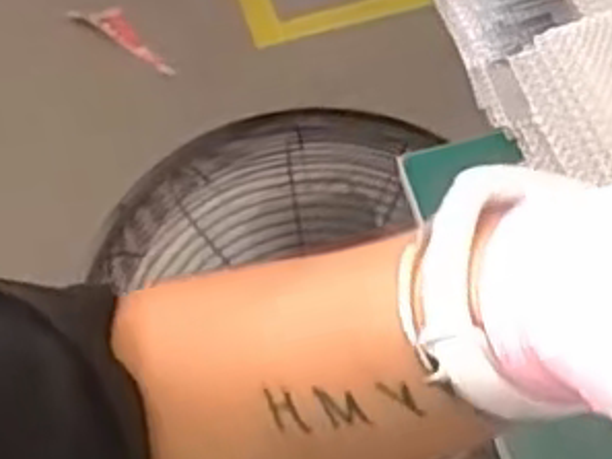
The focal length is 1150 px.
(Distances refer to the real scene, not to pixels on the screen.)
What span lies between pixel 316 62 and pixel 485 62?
1227 millimetres

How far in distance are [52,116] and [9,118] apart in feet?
0.20

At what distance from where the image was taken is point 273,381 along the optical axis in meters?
0.35

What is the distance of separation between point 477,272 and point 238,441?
10.8 cm

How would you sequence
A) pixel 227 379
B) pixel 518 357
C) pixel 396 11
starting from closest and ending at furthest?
pixel 518 357 < pixel 227 379 < pixel 396 11

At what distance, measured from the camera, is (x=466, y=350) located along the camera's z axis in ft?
0.96

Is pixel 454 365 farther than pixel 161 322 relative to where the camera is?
No

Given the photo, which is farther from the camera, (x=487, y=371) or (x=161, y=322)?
(x=161, y=322)

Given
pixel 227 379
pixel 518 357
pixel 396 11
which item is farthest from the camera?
pixel 396 11

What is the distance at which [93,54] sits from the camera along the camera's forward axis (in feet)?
6.03

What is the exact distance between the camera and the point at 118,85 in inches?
72.69

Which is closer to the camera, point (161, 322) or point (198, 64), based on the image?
point (161, 322)

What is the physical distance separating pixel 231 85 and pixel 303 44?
0.13 m

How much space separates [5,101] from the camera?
186.1 centimetres

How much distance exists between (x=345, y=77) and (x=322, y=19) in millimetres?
96

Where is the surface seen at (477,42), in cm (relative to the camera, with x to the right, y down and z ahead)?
(8.6, -9.5, 57.7)

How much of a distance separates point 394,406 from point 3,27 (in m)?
1.61

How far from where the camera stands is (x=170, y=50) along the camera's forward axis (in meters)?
1.82

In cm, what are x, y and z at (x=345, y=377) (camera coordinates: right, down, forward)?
(1.2, 4.1, 33.0)

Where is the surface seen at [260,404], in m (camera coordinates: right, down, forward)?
(-0.012, 0.051, 0.354)

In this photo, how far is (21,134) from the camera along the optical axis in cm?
187.3

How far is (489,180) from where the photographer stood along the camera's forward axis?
30.2 centimetres

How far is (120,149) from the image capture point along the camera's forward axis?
1.87 metres
